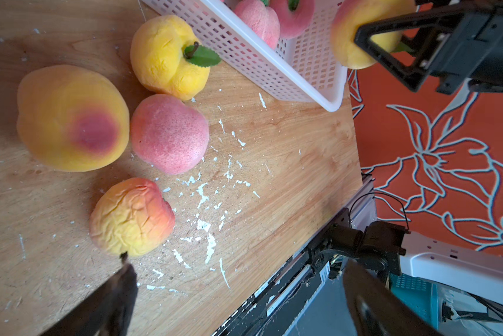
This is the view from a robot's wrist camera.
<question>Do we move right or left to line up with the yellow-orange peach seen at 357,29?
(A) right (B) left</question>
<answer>(A) right</answer>
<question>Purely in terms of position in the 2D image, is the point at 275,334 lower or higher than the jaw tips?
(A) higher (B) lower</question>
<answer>(B) lower</answer>
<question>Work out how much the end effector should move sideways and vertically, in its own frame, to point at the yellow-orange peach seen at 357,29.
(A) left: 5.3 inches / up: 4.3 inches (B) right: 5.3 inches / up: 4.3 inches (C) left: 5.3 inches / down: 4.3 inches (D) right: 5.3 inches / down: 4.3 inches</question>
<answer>(B) right: 5.3 inches / up: 4.3 inches</answer>
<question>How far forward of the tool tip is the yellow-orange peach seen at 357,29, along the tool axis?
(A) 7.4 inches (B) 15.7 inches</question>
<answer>(A) 7.4 inches</answer>
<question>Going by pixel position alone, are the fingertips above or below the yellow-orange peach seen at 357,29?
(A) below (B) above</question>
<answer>(A) below</answer>
